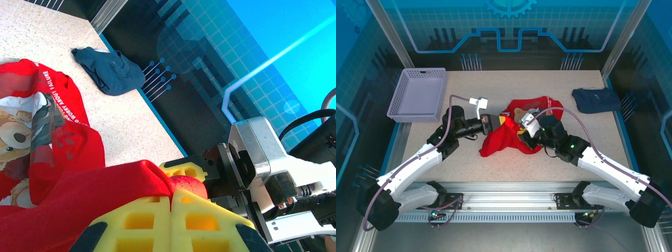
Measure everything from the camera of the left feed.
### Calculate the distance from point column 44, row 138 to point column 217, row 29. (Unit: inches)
around 23.1 inches

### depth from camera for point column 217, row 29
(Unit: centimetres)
around 64.7 centimetres

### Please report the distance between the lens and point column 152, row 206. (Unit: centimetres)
around 7.4 centimetres

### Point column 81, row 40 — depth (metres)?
around 0.655 metres

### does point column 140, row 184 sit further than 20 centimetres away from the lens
no

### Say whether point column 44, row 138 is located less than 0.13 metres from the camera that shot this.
no

